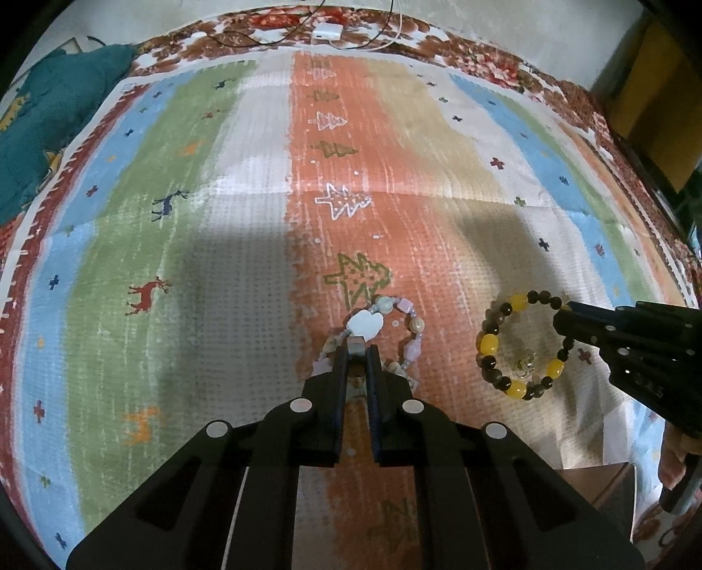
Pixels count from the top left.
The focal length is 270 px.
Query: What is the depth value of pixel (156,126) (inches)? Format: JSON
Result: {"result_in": 8.6}
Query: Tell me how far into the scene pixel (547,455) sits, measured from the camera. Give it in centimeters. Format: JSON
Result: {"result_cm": 12.9}
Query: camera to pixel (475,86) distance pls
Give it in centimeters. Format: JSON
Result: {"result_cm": 41.7}
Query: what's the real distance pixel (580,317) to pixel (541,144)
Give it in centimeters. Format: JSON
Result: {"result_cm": 38.9}
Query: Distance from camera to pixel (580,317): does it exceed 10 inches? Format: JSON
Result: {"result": false}
